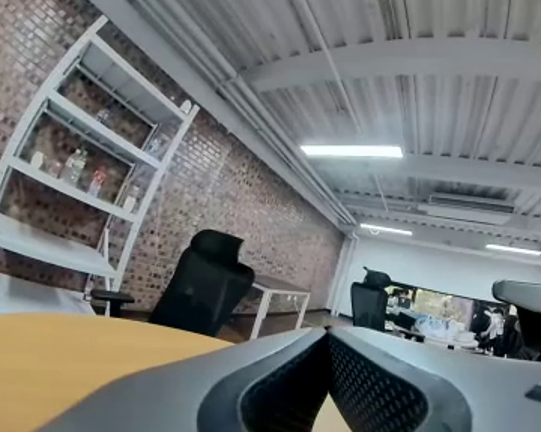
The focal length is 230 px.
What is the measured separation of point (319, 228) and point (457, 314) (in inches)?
147.50

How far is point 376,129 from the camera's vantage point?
2.491 meters

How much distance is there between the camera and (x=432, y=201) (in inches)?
118.26

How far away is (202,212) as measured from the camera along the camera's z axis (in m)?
2.700

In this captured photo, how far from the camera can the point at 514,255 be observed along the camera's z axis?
2973 mm

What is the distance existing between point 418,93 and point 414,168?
1.135 m

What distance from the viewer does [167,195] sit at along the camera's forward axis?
2.355 meters

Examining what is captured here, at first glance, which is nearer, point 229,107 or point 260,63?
point 260,63

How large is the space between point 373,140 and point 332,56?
4.591ft

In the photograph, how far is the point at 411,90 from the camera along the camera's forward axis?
1.714 m

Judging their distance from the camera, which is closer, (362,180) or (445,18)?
(445,18)

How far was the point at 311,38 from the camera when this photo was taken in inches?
66.30

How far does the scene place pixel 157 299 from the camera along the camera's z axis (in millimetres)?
2380

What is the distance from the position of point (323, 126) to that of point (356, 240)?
3.468m

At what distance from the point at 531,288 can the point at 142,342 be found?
0.828m

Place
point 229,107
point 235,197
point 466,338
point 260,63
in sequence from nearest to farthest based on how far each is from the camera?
point 466,338
point 260,63
point 229,107
point 235,197

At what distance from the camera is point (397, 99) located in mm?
1906

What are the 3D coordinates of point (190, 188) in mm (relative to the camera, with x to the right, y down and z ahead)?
(-890, -299, 2535)

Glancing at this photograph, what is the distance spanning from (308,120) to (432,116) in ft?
5.171

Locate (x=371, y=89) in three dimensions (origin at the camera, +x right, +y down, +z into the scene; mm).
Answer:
(966, -1299, 1937)

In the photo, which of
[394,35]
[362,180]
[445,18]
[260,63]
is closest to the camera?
[445,18]

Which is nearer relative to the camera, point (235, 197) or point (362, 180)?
point (235, 197)

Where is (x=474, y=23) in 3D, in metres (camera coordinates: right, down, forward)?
(1.312, -1.381, 0.853)
